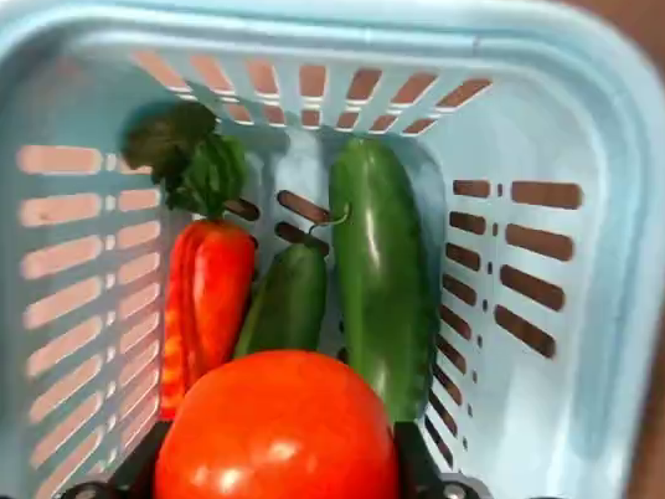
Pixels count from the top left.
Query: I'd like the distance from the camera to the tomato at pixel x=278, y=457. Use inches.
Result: Looks like 4.4 in.
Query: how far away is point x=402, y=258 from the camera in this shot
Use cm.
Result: It's about 23.9 cm away.
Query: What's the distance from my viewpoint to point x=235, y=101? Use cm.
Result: Estimated at 19.9 cm.
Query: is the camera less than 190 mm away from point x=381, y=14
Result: Yes.
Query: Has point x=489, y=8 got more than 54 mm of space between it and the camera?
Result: Yes.
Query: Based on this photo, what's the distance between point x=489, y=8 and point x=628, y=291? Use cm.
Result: approx 8.5 cm
